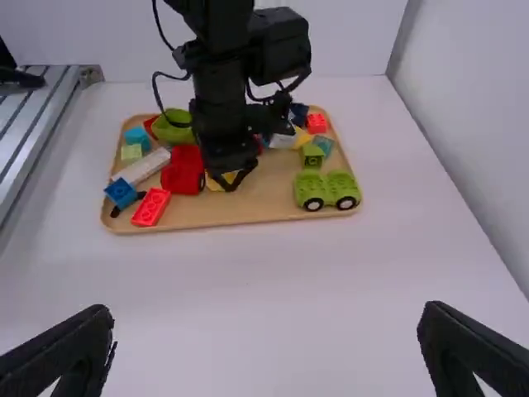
1. If a scanner read the photo column by column starting from the left, which would it reach first: the blue block seen at (120,192) or the green car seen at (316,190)?
(1) the green car
(2) the blue block
(2) the blue block
2. If this photo were mirrored left-to-right, would the red block seen at (151,208) appear on the right or left of the green car?
(1) left
(2) right
(2) right
